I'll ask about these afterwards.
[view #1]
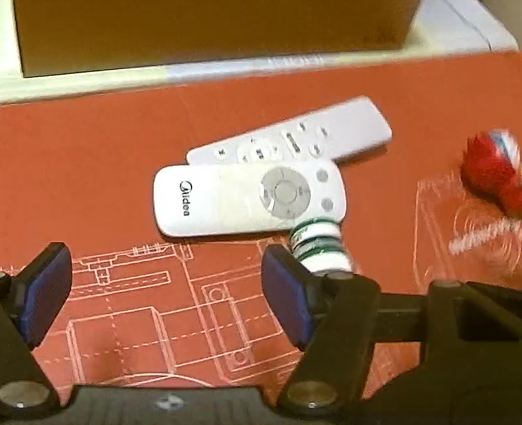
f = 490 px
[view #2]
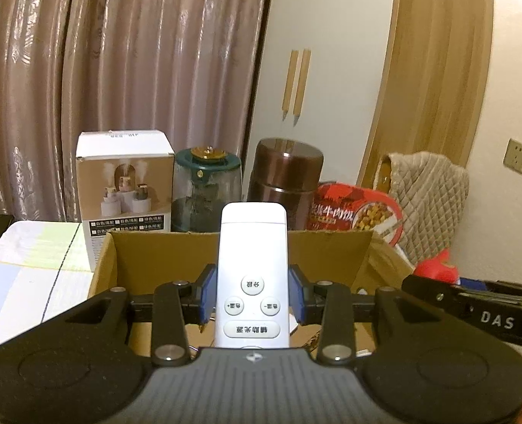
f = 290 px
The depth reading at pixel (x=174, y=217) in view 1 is 269mm.
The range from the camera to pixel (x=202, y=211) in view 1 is 274mm.
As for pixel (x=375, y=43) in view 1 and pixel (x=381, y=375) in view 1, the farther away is pixel (x=375, y=43) in view 1.
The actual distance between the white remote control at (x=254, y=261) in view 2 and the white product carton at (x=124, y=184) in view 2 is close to 263mm.
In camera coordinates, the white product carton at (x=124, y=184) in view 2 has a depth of 339mm.
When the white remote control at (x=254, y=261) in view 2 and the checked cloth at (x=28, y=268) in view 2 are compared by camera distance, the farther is the checked cloth.
